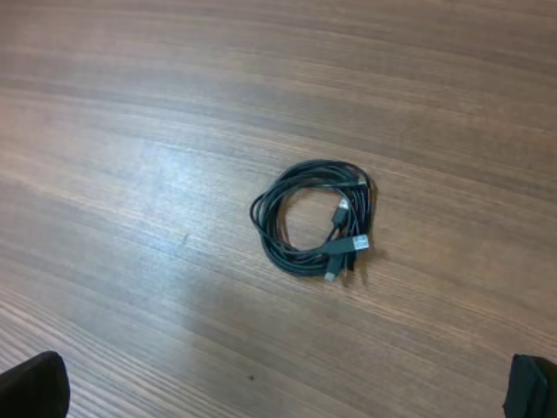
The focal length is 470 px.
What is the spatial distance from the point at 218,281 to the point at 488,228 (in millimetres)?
269

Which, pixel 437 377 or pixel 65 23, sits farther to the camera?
pixel 65 23

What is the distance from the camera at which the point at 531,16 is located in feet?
1.55

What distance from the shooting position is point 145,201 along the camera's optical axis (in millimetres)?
539

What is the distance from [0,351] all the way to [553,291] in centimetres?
57.6

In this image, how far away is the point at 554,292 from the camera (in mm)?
388

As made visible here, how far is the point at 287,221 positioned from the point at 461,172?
0.18m

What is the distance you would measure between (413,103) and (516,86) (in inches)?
3.99

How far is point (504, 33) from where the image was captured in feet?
1.56

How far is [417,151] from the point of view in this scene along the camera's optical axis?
1.519 feet

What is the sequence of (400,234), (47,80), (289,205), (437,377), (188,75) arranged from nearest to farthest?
1. (437,377)
2. (400,234)
3. (289,205)
4. (188,75)
5. (47,80)

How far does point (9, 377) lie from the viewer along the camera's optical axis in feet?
0.26

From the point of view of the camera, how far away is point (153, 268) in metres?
0.51

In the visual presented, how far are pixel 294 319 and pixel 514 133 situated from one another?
0.28m

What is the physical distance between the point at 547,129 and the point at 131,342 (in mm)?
467

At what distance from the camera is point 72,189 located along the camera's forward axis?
1.893ft

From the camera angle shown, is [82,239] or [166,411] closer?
[166,411]

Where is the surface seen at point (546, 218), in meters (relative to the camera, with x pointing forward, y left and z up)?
(0.408, -0.241, -0.008)

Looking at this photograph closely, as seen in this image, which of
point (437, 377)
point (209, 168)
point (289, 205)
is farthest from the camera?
point (209, 168)

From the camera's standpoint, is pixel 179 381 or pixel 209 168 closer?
pixel 179 381

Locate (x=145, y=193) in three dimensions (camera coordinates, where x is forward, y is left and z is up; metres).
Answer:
(0.542, 0.153, 0.017)

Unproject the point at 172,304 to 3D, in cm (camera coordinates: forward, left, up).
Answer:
(48.9, 11.0, -9.9)

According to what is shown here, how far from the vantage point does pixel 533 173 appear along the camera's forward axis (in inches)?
16.66
